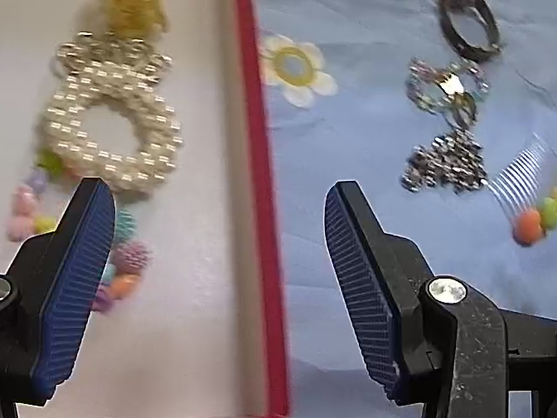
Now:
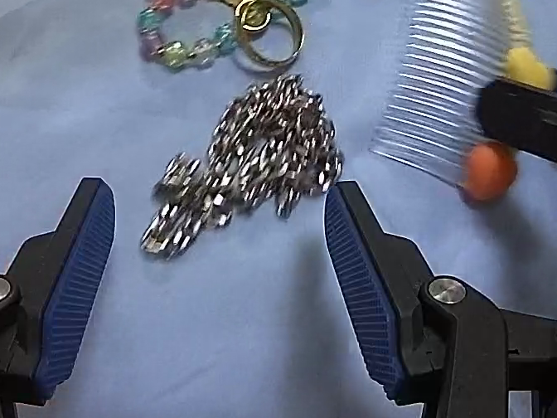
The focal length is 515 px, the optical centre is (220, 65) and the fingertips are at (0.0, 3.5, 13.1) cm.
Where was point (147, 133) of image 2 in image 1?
[407, 130]
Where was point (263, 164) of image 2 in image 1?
[452, 166]
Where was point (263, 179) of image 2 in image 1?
[452, 173]
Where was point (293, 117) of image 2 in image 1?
[466, 152]
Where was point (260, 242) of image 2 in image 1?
[447, 200]
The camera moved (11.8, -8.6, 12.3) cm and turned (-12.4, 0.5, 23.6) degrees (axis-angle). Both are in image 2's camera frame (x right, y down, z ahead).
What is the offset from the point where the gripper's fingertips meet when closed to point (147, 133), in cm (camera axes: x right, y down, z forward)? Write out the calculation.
In image 1: (407, 130)
Lens distortion: too large to triangulate
Depth ≈ 14.9 cm
Right of the camera = (x − centre x) × depth / focal length = (147 − 220) × 14.9 / 515 = -2.1 cm
Down from the camera = (y − centre y) × depth / focal length = (133 − 65) × 14.9 / 515 = 2.0 cm
From the fingertips = (right, down, depth) − fingertips = (-2.1, 2.0, 14.9) − (0.0, 3.5, 13.1) = (-2.1, -1.5, 1.8) cm
If I closed now, would that point be between the fingertips? no
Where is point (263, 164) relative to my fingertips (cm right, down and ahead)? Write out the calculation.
In image 1: (452, 166)
Lens distortion: large, but it has little effect on this depth
Corrected for the turn = (452, 166) rotated by (12.4, -0.5, -23.6) degrees = (445, -43)
Disparity in y = -43 − 164 = -207 px
Pixels from centre = -43 − 65 = -108 px
Depth = (focal length × move down − pixels from centre × move ahead) / disparity = (515 × (-8.6) − (-108) × 12.3) / (-207) = (-4429 − (-1328.4)) / (-207) = -3100.6 / (-207) = 15.0 cm
Right of the camera = (x − centre x) × depth / focal length = (263 − 220) × 15.0 / 515 = 1.3 cm
Down from the camera = (y − centre y) × depth / focal length = (164 − 65) × 15.0 / 515 = 2.9 cm
From the fingertips = (right, down, depth) − fingertips = (1.3, 2.9, 15.0) − (0.0, 3.5, 13.1) = (1.3, -0.6, 1.9) cm
If I closed now, would that point be between the fingertips? no
